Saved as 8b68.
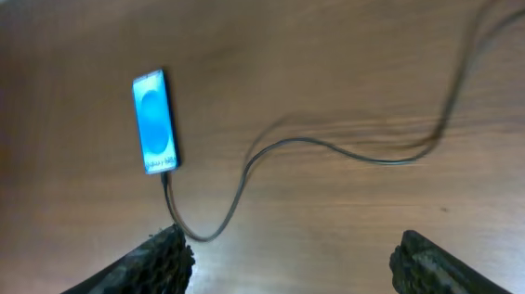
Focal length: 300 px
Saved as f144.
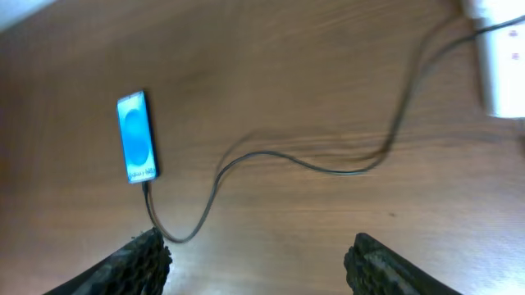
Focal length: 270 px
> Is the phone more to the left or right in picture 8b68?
left
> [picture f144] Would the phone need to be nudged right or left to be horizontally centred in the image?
right
